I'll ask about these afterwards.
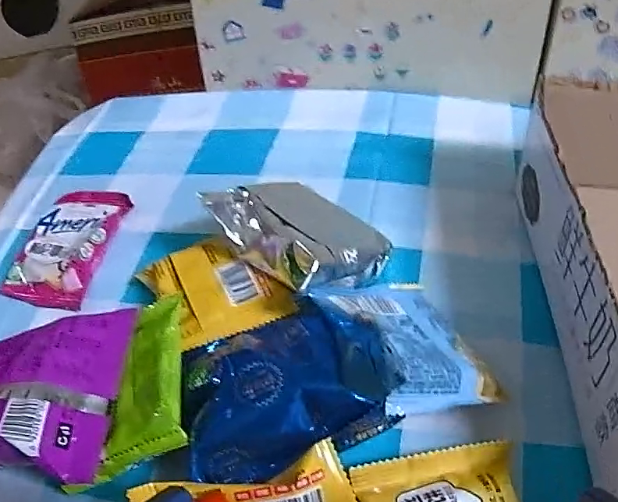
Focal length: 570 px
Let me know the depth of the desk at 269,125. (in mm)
425mm

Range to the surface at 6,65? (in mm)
1003mm

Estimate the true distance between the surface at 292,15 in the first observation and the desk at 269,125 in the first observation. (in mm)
85mm

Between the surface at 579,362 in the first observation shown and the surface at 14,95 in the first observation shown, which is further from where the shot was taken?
the surface at 14,95 in the first observation shown

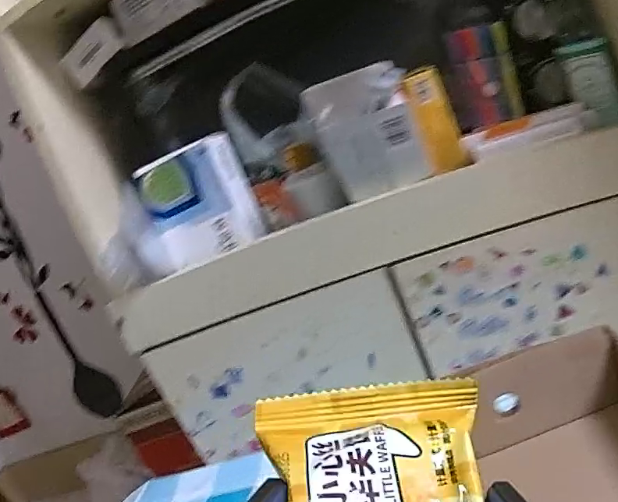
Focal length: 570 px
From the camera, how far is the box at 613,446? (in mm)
353mm

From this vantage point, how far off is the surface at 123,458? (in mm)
970mm

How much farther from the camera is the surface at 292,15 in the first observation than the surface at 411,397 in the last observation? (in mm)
261mm

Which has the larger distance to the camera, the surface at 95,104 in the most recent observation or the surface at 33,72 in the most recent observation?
the surface at 95,104 in the most recent observation

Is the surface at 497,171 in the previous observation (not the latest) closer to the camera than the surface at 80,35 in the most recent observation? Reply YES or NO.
YES

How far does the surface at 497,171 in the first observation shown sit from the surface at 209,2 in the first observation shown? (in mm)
245mm

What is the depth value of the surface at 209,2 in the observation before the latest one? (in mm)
410mm

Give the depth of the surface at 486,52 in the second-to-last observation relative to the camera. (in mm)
405mm

